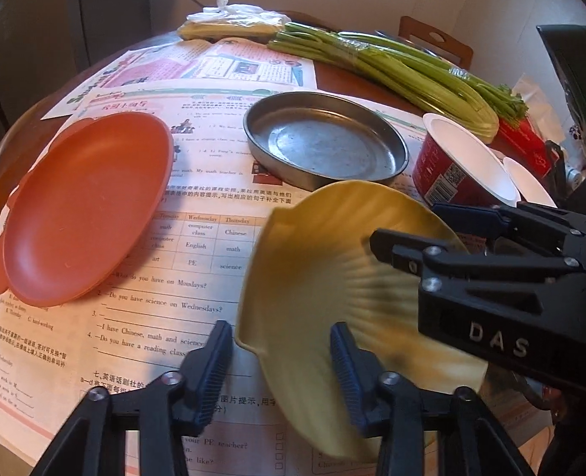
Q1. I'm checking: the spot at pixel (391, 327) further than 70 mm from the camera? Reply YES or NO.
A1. YES.

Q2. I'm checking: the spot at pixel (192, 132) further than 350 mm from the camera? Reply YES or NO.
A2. NO.

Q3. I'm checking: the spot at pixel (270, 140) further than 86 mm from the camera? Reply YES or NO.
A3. YES.

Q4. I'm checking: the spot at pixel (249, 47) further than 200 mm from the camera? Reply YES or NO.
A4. YES.

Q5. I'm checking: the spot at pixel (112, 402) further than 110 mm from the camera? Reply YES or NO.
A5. NO.

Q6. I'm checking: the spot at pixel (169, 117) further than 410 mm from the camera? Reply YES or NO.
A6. NO.

